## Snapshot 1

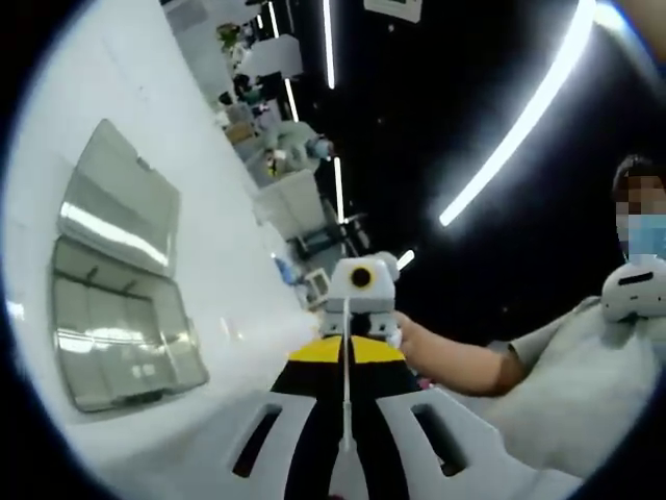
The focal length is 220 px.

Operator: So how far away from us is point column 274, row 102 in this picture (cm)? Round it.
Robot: The distance between the lens and point column 274, row 102 is 360 centimetres.
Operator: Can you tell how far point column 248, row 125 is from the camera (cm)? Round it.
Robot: The distance from the camera to point column 248, row 125 is 255 centimetres.
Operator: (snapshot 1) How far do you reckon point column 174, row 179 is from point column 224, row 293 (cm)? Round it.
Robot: The distance from point column 174, row 179 to point column 224, row 293 is 26 centimetres.
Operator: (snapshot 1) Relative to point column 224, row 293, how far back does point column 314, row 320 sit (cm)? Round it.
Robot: The offset in depth of point column 314, row 320 relative to point column 224, row 293 is 97 centimetres.
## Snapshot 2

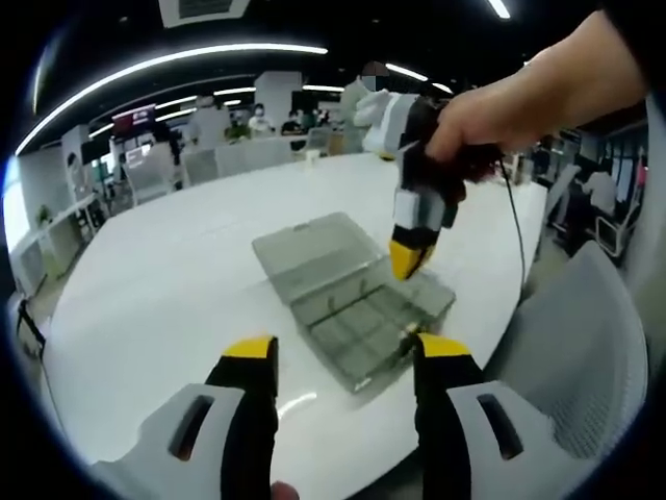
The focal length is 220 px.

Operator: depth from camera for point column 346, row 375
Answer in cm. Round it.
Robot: From the lens, point column 346, row 375 is about 20 centimetres away.
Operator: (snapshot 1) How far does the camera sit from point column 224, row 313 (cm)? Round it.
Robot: The camera is separated from point column 224, row 313 by 35 centimetres.
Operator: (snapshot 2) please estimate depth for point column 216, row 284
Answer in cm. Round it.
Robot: Point column 216, row 284 is at a depth of 32 centimetres.
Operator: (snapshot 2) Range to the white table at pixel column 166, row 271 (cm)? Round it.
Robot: From where the picture was taken, the white table at pixel column 166, row 271 is about 34 centimetres away.
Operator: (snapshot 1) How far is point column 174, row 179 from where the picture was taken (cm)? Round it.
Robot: Along the camera's viewing axis, point column 174, row 179 is 35 centimetres out.
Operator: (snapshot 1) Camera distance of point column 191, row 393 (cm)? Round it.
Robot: Seen from the camera, point column 191, row 393 lies at a depth of 16 centimetres.
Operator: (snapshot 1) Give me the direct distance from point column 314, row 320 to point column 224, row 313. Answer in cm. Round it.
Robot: A straight line from point column 314, row 320 to point column 224, row 313 would be 107 centimetres long.
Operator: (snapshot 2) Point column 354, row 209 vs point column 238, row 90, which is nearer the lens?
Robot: From the camera's viewpoint, the closer of point column 354, row 209 and point column 238, row 90 is point column 354, row 209.
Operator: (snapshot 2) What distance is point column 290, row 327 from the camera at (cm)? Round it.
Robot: From where the picture was taken, point column 290, row 327 is about 26 centimetres away.
